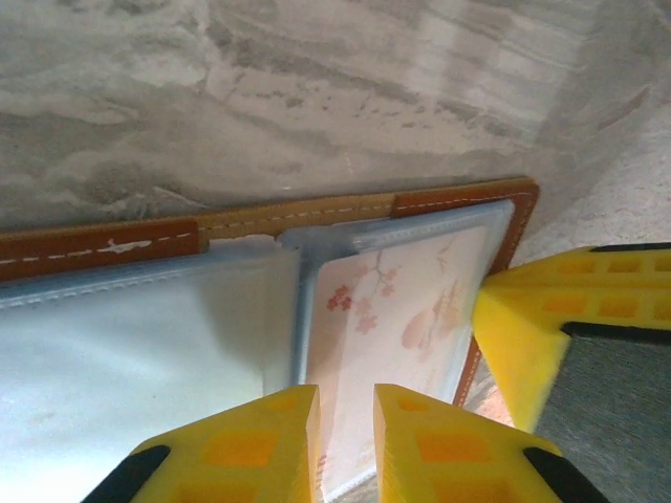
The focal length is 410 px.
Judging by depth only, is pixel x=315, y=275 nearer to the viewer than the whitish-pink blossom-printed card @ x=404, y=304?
Yes
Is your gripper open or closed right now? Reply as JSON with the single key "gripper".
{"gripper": "open"}
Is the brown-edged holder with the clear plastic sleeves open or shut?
Open
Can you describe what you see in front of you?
A brown-edged holder with pale stitching and clear plastic sleeves lies on a mottled grey surface. One sleeve holds a pale pink card printed with blossoms, while the part to its left looks whitish. Yellow gripper parts reach in from the bottom and the right.
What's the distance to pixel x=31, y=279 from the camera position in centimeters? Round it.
6
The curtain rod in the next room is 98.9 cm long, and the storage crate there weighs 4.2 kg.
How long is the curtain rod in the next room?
98.9 cm
